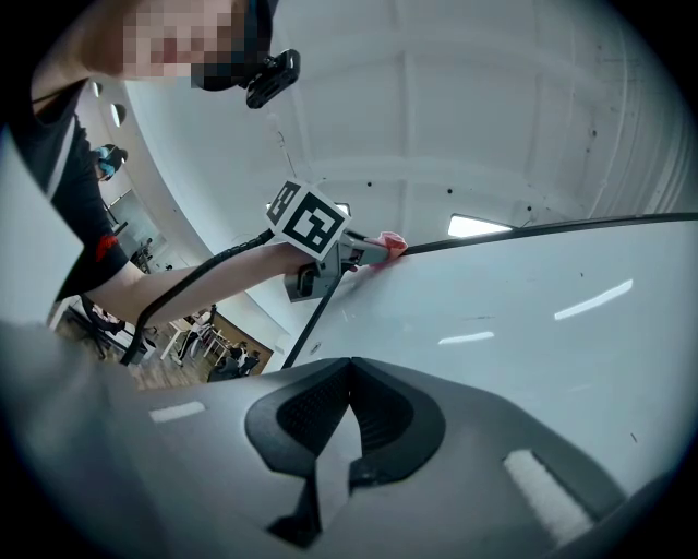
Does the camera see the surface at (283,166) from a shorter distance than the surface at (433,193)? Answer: No.
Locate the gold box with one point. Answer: This image doesn't seem to have a gold box in it.
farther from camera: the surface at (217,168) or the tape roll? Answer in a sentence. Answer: I don't see a tape roll.
